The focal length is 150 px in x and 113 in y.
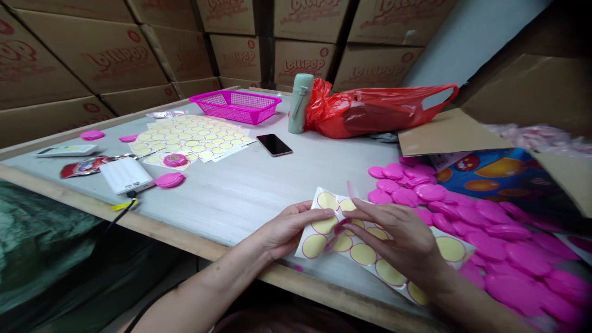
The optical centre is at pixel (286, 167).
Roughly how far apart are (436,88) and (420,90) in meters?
0.032

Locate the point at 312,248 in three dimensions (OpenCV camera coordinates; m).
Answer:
(0.035, 0.147, 0.198)

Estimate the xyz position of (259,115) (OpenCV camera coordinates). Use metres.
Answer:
(-0.114, -0.289, 0.607)

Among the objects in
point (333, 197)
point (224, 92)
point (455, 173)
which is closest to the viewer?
point (333, 197)

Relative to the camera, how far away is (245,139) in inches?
20.63

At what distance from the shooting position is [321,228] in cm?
20.8

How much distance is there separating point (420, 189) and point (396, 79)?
1.252 metres

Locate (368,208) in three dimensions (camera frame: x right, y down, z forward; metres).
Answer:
(0.097, 0.064, 0.171)

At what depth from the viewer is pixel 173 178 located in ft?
1.160

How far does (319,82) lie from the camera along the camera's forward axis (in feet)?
1.769

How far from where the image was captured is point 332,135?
558mm

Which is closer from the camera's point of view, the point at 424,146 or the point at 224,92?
the point at 424,146

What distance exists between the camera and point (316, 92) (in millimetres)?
552

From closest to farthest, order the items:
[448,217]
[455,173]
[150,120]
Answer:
1. [448,217]
2. [455,173]
3. [150,120]

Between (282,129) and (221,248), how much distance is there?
1.787ft

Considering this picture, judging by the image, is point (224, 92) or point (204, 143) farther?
point (224, 92)

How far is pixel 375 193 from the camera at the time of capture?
358mm

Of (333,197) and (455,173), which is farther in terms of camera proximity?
(455,173)

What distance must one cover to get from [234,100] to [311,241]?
90.3cm

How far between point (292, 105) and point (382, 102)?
0.955ft

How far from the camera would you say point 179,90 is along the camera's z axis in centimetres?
118.5

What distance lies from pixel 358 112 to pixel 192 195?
1.950 feet

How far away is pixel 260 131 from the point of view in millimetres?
588
